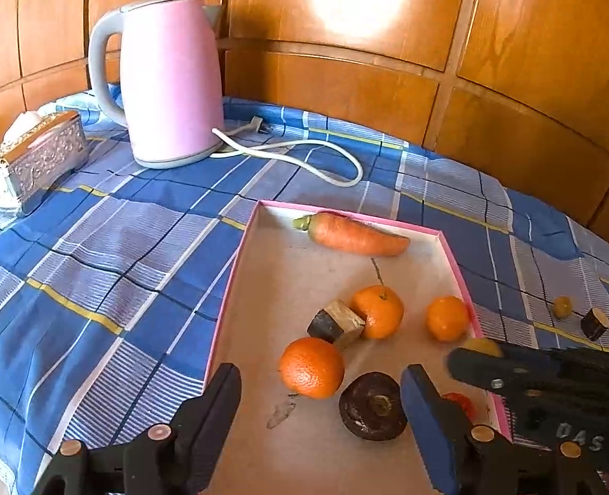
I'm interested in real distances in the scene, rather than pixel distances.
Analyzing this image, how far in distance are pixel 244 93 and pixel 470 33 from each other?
0.397 meters

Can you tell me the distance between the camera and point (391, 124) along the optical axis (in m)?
0.504

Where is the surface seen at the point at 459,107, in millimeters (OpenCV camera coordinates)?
(248, -238, 447)

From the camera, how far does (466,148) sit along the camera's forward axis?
484 millimetres

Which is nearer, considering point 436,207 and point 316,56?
point 436,207

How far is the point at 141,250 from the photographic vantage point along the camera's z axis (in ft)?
0.922

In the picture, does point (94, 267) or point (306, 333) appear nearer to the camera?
point (306, 333)

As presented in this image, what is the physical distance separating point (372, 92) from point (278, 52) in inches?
6.78

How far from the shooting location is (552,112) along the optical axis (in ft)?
1.254

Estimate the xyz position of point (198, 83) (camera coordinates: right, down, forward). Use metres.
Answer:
(-0.140, -0.219, 0.368)

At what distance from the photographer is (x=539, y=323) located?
0.886 ft

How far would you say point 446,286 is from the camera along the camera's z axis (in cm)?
27.5

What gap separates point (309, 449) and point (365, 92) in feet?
1.652

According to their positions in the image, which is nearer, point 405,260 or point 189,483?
point 189,483

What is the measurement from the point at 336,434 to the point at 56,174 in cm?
50.3

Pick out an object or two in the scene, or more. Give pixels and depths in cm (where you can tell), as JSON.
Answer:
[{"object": "checked cloth", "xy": [77, 255], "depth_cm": 27.2}, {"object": "silver box", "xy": [36, 158]}, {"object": "pink kettle", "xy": [169, 83], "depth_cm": 34.4}]

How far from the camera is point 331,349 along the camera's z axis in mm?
183

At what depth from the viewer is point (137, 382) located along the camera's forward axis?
185 millimetres
